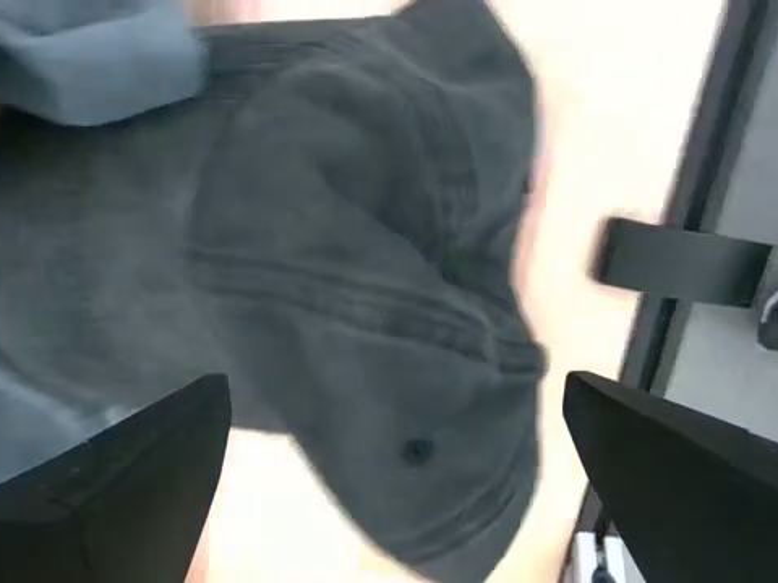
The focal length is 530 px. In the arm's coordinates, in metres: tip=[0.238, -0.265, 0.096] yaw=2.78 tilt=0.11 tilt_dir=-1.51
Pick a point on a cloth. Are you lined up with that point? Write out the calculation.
Cloth: at (258, 234)
Going straight down, the gripper lands at: (382, 301)
Offset right in the picture ~ -0.042 m
Offset up in the picture ~ 0.023 m
Picture right, in the arm's axes = (cos(yaw), sin(yaw)) = (cos(2.78), sin(2.78)) = (-0.935, 0.354)
Picture up, in the arm's axes = (-sin(yaw), cos(yaw)) = (-0.354, -0.935)
Move = offset right * picture right + offset up * picture up = -0.042 * (-0.935, 0.354) + 0.023 * (-0.354, -0.935) = (0.031, -0.036) m
Goal = tip + move = (0.238, -0.265) + (0.031, -0.036) = (0.269, -0.301) m
Length of the move = sqrt(0.031**2 + (-0.036)**2) = 0.048 m
Lined up (within 0.02 m)? 0.048 >= 0.02, so no
